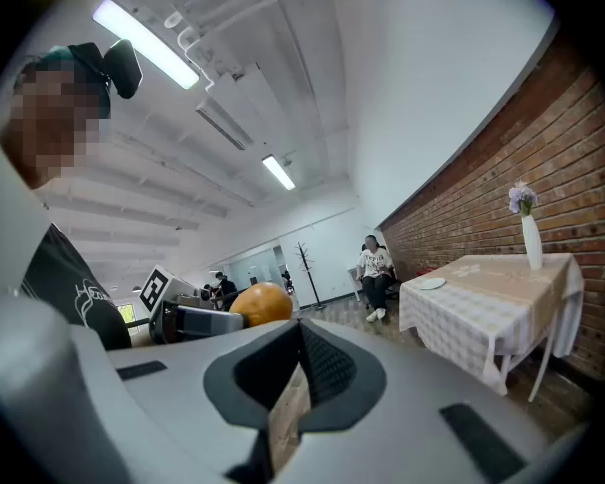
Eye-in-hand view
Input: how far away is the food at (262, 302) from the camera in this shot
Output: About 0.16 m from the camera.
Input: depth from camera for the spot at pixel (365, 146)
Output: I'd say 2.03 m.
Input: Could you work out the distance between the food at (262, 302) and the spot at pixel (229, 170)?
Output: Somewhere around 3.59 m.
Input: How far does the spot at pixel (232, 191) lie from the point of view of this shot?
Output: Close to 3.38 m.
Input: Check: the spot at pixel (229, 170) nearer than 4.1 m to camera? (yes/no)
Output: Yes.
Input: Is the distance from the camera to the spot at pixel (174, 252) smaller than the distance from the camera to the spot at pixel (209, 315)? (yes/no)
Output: No.
